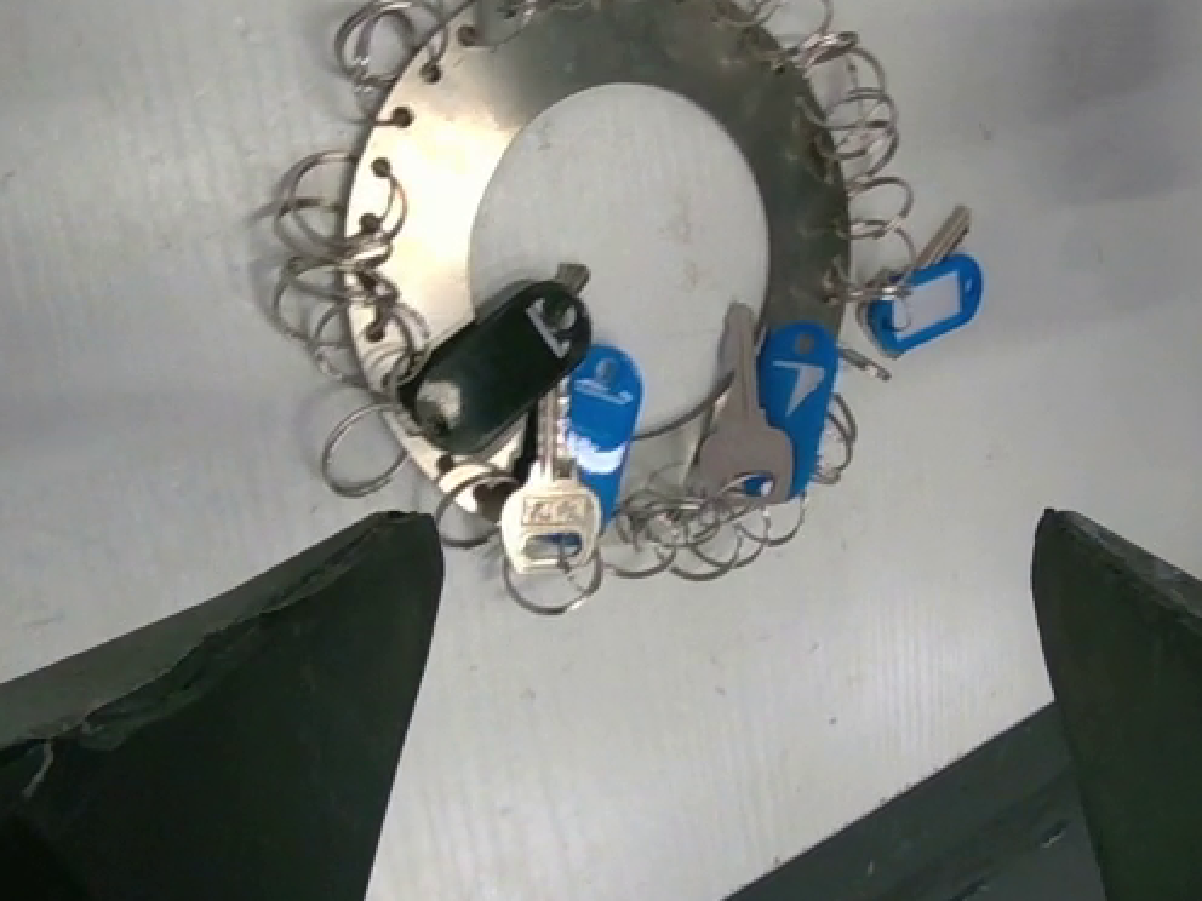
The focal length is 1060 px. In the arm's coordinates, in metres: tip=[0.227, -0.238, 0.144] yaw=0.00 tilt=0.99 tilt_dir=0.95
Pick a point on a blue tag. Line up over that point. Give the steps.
Blue tag: pixel (800, 349)
Where the gripper would land: (410, 441)
Offset right in the picture ≈ 0.104 m
Offset up in the picture ≈ 0.016 m
Picture right, in the arm's axes = (cos(yaw), sin(yaw)) = (cos(0.00), sin(0.00)) = (1.000, 0.000)
Picture up, in the arm's axes = (-sin(yaw), cos(yaw)) = (0.000, 1.000)
Move = offset right × picture right + offset up × picture up = 0.104 × (1.000, 0.000) + 0.016 × (0.000, 1.000) = (0.104, 0.016) m
New position = tip + move = (0.227, -0.238) + (0.104, 0.016) = (0.331, -0.222) m
Distance to move = √(0.104² + 0.016²) = 0.105 m
Lined up already (within 0.02 m)? 0.105 ≥ 0.02, so no
